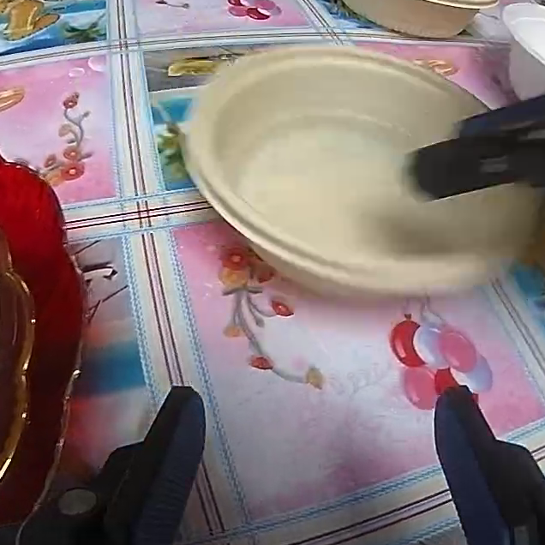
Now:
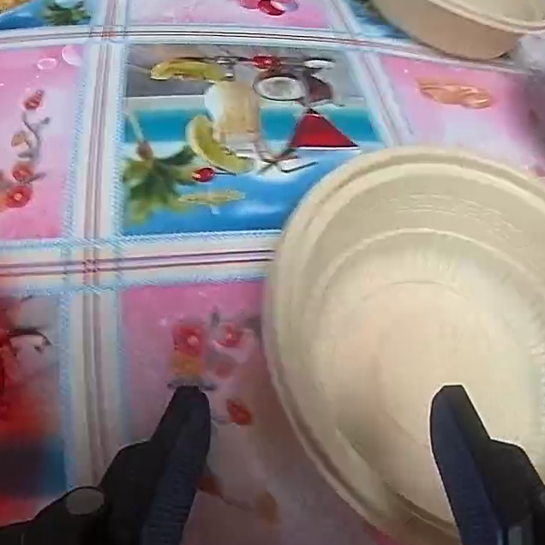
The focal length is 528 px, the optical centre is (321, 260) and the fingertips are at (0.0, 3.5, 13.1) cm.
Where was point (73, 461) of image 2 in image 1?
[148, 357]
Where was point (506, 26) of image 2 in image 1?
[459, 4]
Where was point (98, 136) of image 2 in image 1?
[133, 122]
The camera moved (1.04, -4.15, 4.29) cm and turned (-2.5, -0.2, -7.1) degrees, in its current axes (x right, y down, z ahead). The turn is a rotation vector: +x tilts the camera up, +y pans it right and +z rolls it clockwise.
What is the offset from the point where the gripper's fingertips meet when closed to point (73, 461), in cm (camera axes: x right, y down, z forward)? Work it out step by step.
In image 1: (148, 357)
Lens distortion: too large to triangulate
Depth by eye ≈ 13.9 cm
Right of the camera ≈ -7.5 cm
Down from the camera ≈ 6.1 cm
Offset = (right, down, depth) - fingertips = (-7.5, 6.1, 13.9) - (0.0, 3.5, 13.1) = (-7.5, 2.6, 0.8) cm
Is that point where the fingertips would close? no
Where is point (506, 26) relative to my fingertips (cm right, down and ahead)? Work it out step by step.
In image 1: (459, 4)
Lens distortion: too large to triangulate
Depth by eye ≈ 28.9 cm
Right of the camera ≈ 11.5 cm
Down from the camera ≈ -14.4 cm
Offset = (right, down, depth) - fingertips = (11.5, -14.4, 28.9) - (0.0, 3.5, 13.1) = (11.5, -17.9, 15.8) cm
Is that point where the fingertips would close? no
